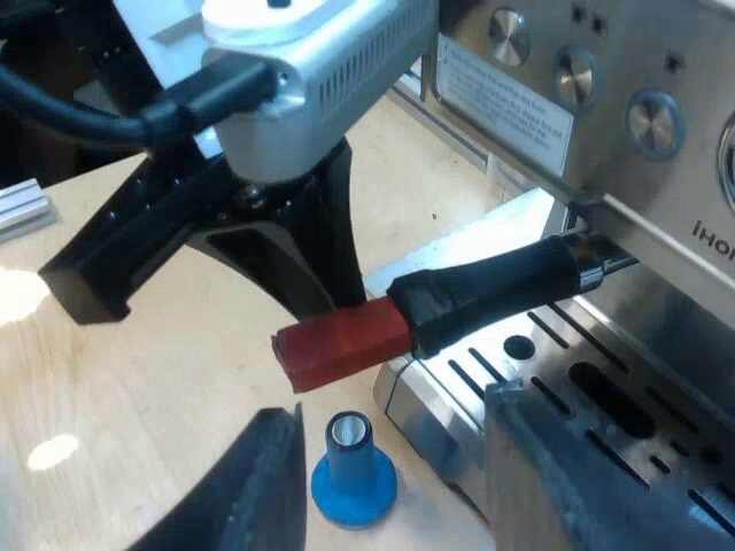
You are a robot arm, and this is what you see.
1. Between the blue tamper at (x=353, y=478) and the coffee machine at (x=642, y=139), what's closest to the camera?
coffee machine
2. How much farther into the scene does pixel (x=453, y=199) lie than the round knobs at (x=655, y=119) (cm)?
38.9
3. how far apart the blue tamper at (x=353, y=478) and the tray at (x=597, y=390)
Measure in cm.
14.6
4. For this image, is the camera closer to the tray at (x=597, y=390) or not, when compared with pixel (x=185, y=280)? Yes or no?
yes
5. Does the tabletop at (x=138, y=390) lie beyond 36 centimeters of the camera? Yes or no?
yes
6. How far back from the lens is pixel (x=9, y=433) (cm)?
45.2
7. Compute the depth of pixel (x=643, y=303) in camera coordinates. Measure in cm.
39.8
